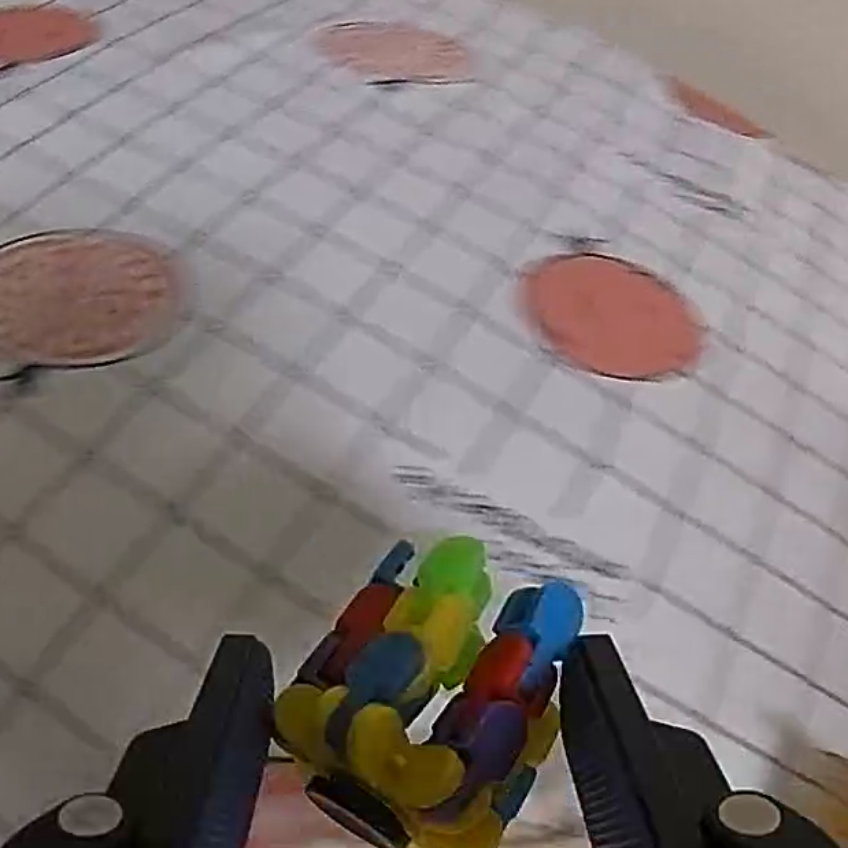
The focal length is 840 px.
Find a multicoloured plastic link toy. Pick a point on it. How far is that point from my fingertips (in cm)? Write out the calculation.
Where the fingertips would meet: pixel (406, 663), depth ~ 13.1 cm
Multicoloured plastic link toy: pixel (447, 791), depth ~ 10.2 cm
Ahead = object depth - fingertip depth = 10.2 - 13.1 = -2.9 cm
Right of the fingertips ~ 0.5 cm
Down from the fingertips ~ 1.0 cm
Total distance = sqrt(ahead**2 + right**2 + down**2) = sqrt((-2.9)**2 + 0.5**2 + 1.0**2) = 3.1 cm
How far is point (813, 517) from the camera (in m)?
0.26
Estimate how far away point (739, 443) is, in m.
0.27
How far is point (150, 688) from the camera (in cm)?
18.1
